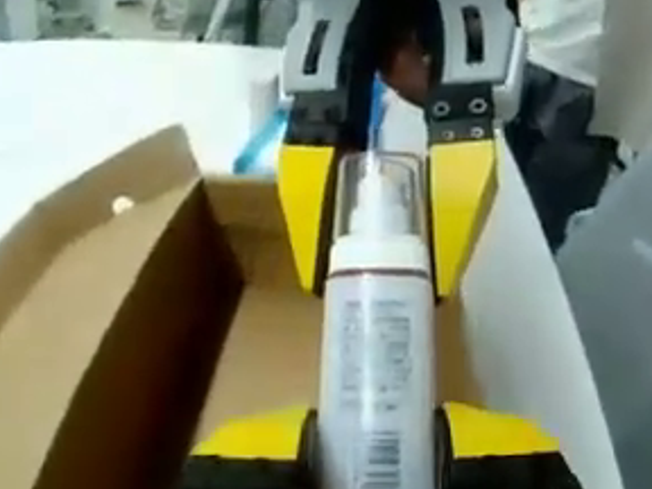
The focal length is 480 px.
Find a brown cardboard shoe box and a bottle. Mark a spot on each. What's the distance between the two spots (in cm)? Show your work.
Brown cardboard shoe box: pixel (141, 315), depth ≈ 20.6 cm
Bottle: pixel (376, 347), depth ≈ 10.9 cm
Offset in the image plane ≈ 11.6 cm
Depth offset = 20.6 − 10.9 = 9.7 cm
Straight-line distance = √(offset in the image plane² + depth offset²) = √(11.6² + 9.7²) = 15.1 cm
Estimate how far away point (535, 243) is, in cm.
42.7
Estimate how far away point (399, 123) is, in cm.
61.3
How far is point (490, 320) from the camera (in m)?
0.34
